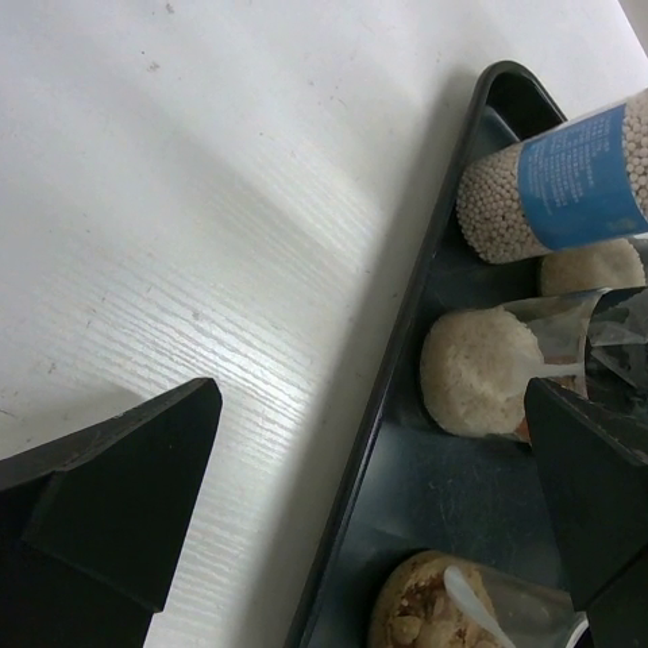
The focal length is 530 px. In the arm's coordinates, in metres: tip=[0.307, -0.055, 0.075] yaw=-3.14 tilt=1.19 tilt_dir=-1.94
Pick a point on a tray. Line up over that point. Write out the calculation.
Tray: pixel (421, 486)
Going straight down, the gripper lands at: (259, 396)
Error right in the picture ≈ 0.085 m
Error up in the picture ≈ -0.039 m
Picture right, in the arm's axes = (cos(yaw), sin(yaw)) = (cos(-3.14), sin(-3.14)) = (-1.000, -0.002)
Picture up, in the arm's axes = (-sin(yaw), cos(yaw)) = (0.002, -1.000)
Move = error right × picture right + error up × picture up = 0.085 × (-1.000, -0.002) + (-0.039) × (0.002, -1.000) = (-0.085, 0.039) m
Target = tip + move = (0.307, -0.055) + (-0.085, 0.039) = (0.222, -0.016) m
Distance to move = √((-0.085)² + 0.039²) = 0.094 m
Already lined up (within 0.02 m)? 0.094 ≥ 0.02, so no
